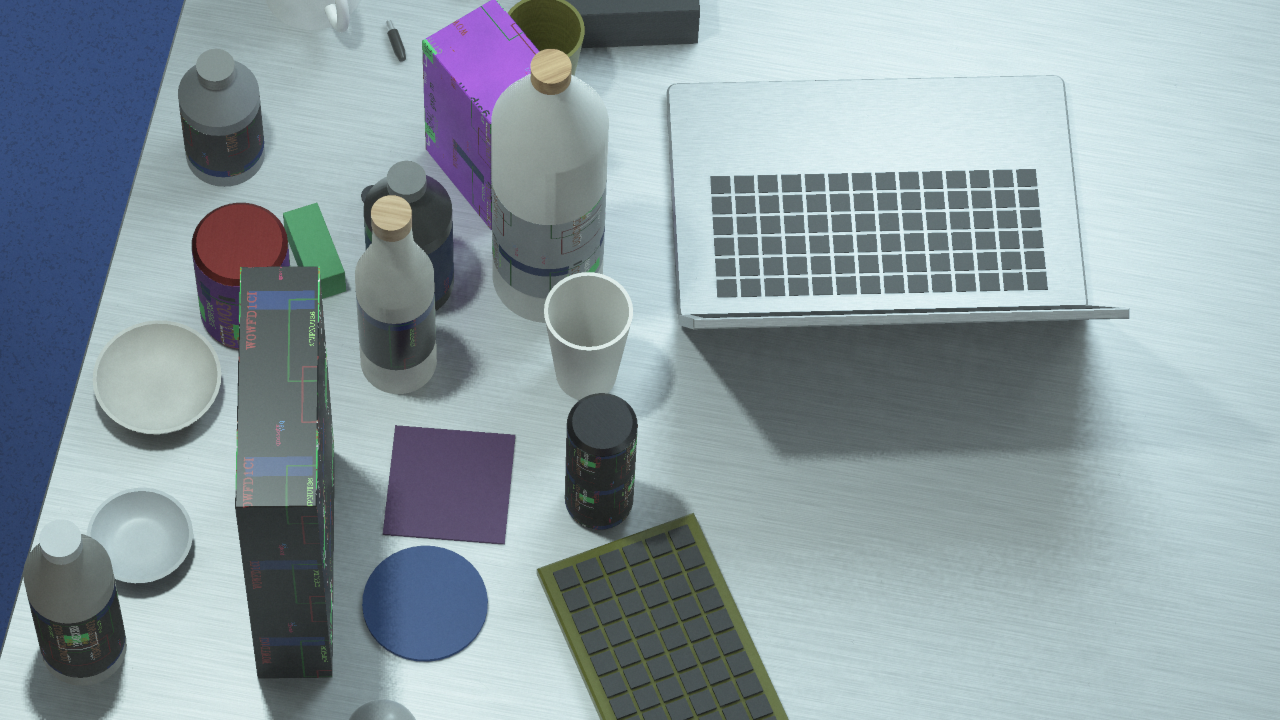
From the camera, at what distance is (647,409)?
10.731 ft

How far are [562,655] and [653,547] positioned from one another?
0.109 m

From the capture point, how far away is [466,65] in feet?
10.569

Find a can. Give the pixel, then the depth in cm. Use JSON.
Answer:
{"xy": [600, 461], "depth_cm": 311.2}

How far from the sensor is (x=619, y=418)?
10.221ft

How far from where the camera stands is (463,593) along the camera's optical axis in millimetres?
3187

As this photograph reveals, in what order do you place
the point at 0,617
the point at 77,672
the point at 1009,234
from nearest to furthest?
the point at 77,672 → the point at 1009,234 → the point at 0,617

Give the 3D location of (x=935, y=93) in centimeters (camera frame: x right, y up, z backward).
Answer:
(24.0, 21.7, -340.1)

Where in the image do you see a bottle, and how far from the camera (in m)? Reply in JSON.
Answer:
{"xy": [74, 605], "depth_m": 3.028}

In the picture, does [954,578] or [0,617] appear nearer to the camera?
[954,578]

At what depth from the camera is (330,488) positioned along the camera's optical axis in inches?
124.07

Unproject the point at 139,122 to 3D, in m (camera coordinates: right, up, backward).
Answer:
(-0.525, 0.249, -4.386)

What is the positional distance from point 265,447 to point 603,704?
1.237 feet

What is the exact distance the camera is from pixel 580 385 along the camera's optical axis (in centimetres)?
324.5

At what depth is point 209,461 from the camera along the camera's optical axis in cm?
323.9

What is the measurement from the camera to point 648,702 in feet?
10.285

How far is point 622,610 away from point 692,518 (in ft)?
0.312

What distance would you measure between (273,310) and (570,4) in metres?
0.492

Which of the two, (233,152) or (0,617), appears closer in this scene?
(233,152)
